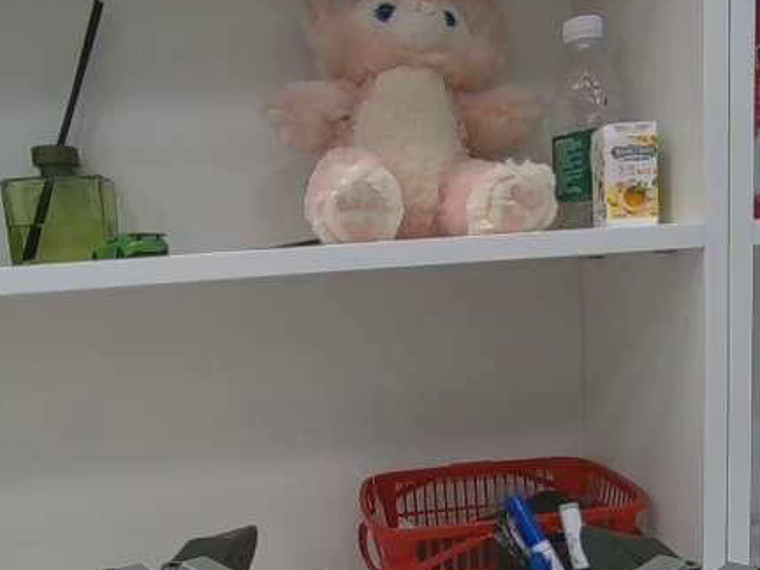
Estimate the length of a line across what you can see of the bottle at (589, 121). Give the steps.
Actual size ≈ 5.2 cm
Endpoints: (551, 121), (613, 121)
Size in the image = 613 − 551 = 62 px
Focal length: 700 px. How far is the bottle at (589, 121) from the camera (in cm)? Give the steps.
Distance = focal length × actual size ÷ size in the image = 700 × 5.2 ÷ 62 = 58.7 cm
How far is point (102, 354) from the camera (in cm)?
69.8
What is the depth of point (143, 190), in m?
0.680
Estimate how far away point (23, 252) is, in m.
0.637
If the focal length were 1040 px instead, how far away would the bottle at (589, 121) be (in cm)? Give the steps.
Distance = focal length × actual size ÷ size in the image = 1040 × 5.2 ÷ 62 = 87.2 cm
